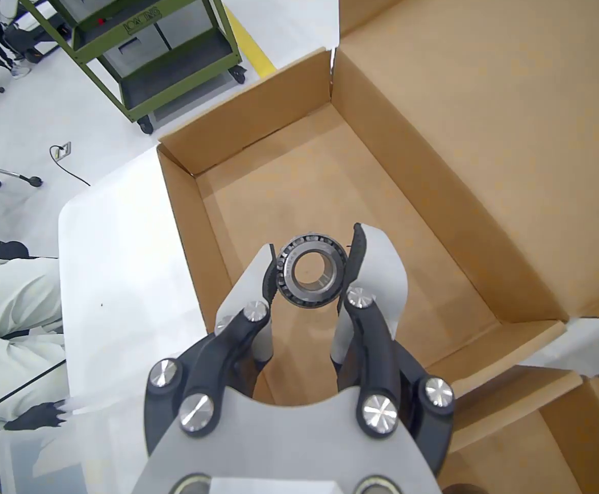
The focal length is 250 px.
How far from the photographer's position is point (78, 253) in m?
0.325

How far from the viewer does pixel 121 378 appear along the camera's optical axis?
25.4 centimetres

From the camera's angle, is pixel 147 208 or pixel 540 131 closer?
pixel 540 131

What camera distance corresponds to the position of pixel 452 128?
176mm

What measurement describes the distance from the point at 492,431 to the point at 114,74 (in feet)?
5.993

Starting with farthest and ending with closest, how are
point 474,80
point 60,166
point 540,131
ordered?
point 60,166 → point 474,80 → point 540,131

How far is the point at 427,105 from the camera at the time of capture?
187 millimetres

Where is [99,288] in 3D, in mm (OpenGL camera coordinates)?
(-253, -52, -299)

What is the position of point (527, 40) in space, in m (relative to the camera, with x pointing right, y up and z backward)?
(0.175, 0.159, -0.163)

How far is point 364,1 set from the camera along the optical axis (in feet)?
0.701

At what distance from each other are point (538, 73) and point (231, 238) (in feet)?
0.977

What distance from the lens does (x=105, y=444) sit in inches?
9.24

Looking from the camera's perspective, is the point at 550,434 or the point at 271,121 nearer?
the point at 550,434

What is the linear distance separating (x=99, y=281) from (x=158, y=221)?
0.106m

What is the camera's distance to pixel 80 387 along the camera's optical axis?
0.262 meters

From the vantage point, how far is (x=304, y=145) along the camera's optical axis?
285 millimetres

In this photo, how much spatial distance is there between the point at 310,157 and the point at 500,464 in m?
0.318
